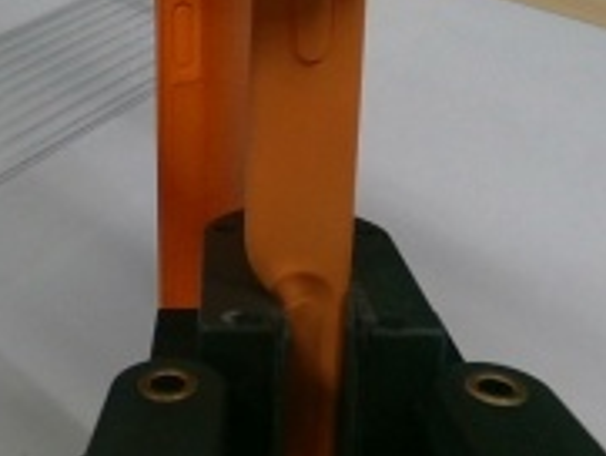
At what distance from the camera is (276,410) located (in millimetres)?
76

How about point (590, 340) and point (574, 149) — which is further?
point (574, 149)

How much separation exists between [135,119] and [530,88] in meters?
0.171

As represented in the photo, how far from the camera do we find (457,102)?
1.036 ft

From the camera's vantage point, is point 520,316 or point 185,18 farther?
point 520,316

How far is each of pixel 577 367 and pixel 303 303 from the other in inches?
6.25

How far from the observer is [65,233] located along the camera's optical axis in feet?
0.795

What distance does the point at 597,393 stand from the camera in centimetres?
20.9

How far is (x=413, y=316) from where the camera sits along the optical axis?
0.252 ft

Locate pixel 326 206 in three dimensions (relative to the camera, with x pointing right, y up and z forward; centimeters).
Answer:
(0.2, 0.2, 7.7)

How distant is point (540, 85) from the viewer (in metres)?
0.330

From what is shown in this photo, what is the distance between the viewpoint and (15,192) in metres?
0.256

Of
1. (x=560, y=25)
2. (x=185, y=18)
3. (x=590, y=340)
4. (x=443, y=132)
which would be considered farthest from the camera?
(x=560, y=25)

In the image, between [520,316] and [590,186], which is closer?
[520,316]

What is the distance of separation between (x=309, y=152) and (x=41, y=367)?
0.507 ft

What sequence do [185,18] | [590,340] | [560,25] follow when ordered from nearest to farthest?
[185,18] → [590,340] → [560,25]

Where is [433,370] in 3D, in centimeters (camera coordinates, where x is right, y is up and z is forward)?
(1.3, -1.4, 7.5)

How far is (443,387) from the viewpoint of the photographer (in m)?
0.072

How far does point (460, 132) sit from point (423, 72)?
4.7cm

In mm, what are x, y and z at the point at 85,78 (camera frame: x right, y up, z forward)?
(-97, 67, 315)

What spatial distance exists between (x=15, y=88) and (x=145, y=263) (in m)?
0.127

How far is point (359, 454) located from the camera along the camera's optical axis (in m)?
0.078
